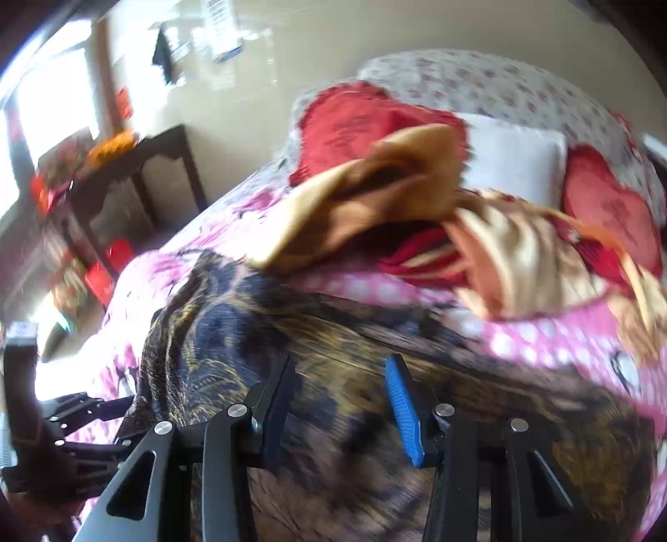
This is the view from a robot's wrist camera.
What's the spatial distance between the surface at (436, 282) and the surface at (444, 289)? Give it in mm. Answer in a sentence. -> distance from the surface at (436, 282) to the surface at (444, 289) is roughly 15 mm
what depth is the surface at (327, 261) at
Give it in mm. Answer in a sentence. -> In this image, the depth of the surface at (327, 261) is roughly 224 mm.
the camera and the surface at (498, 388) more than 300 mm apart? Reply YES or NO. -> NO
Measure the straight-line distance from the surface at (498, 388) to the surface at (359, 184). Give it in mm. Answer in a sentence. -> distance from the surface at (498, 388) to the surface at (359, 184) is roughly 177 mm
What's the 3D distance the surface at (174, 229) to the surface at (256, 416)? Give it in mm. Answer in a sentence. -> Measured in 3D, the distance from the surface at (174, 229) to the surface at (256, 416) is 2199 mm.
Measured from the camera, is the surface at (174, 229) farther than the surface at (359, 184)? Reply YES or NO. -> YES
Is the gap between the camera and the surface at (444, 289) smaller than 300 mm? Reply YES or NO. -> YES
